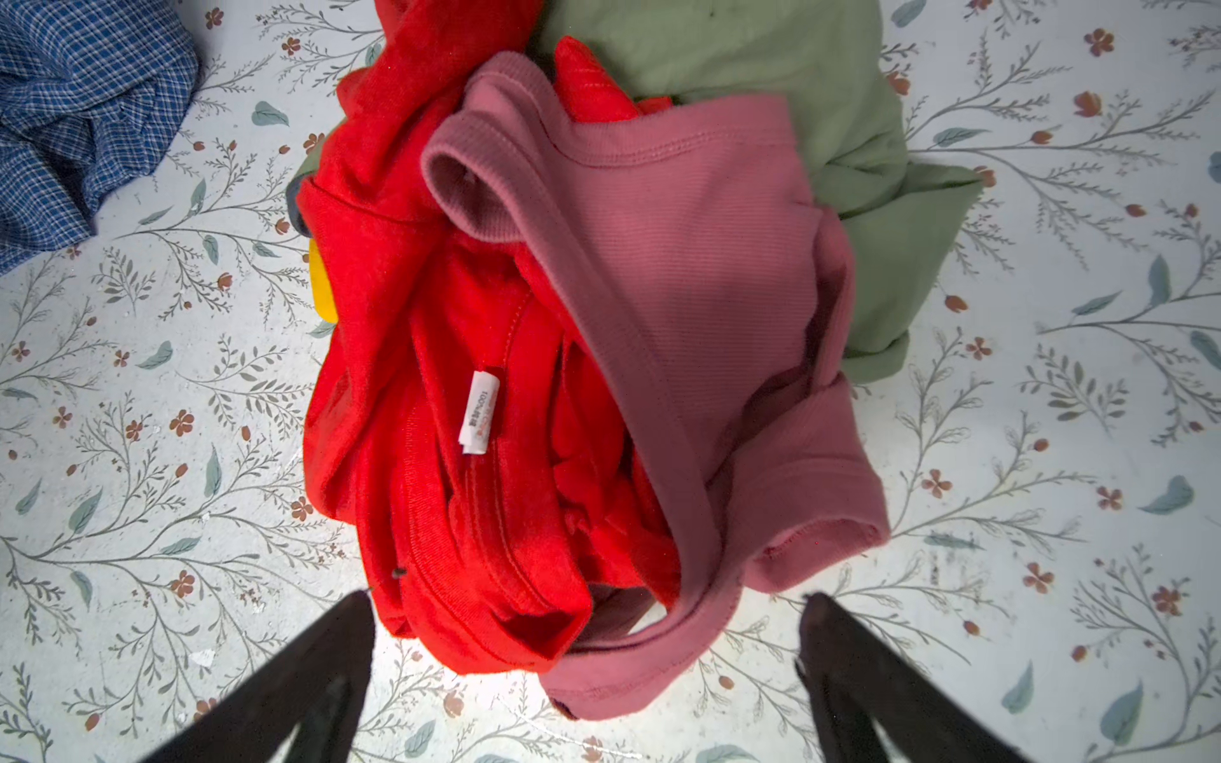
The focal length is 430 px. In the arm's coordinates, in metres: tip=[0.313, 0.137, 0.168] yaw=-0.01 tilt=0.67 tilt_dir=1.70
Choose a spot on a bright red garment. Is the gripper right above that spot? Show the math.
Bright red garment: pixel (489, 536)
Spot straight below the gripper: (605, 551)
Offset right in the picture ≈ -0.039 m
Offset up in the picture ≈ 0.009 m
Picture right, in the arm's axes = (cos(yaw), sin(yaw)) = (cos(-0.01), sin(-0.01)) = (1.000, -0.010)
Picture up, in the arm's axes = (-sin(yaw), cos(yaw)) = (0.010, 1.000)
Move = offset right × picture right + offset up × picture up = -0.039 × (1.000, -0.010) + 0.009 × (0.010, 1.000) = (-0.039, 0.009) m
Target = tip + move = (0.313, 0.137) + (-0.039, 0.009) = (0.274, 0.146) m
Distance to move = √((-0.039)² + 0.009²) = 0.040 m
Lined up (within 0.02 m)? 0.040 ≥ 0.02, so no
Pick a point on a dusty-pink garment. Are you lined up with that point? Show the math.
Dusty-pink garment: pixel (689, 250)
Spot straight below the gripper: (605, 551)
Offset right in the picture ≈ 0.032 m
Offset up in the picture ≈ 0.101 m
Picture right, in the arm's axes = (cos(yaw), sin(yaw)) = (cos(-0.01), sin(-0.01)) = (1.000, -0.010)
Picture up, in the arm's axes = (-sin(yaw), cos(yaw)) = (0.010, 1.000)
Move = offset right × picture right + offset up × picture up = 0.032 × (1.000, -0.010) + 0.101 × (0.010, 1.000) = (0.033, 0.101) m
Target = tip + move = (0.313, 0.137) + (0.033, 0.101) = (0.346, 0.238) m
Distance to move = √(0.033² + 0.101²) = 0.106 m
Lined up (within 0.02 m)? 0.106 ≥ 0.02, so no
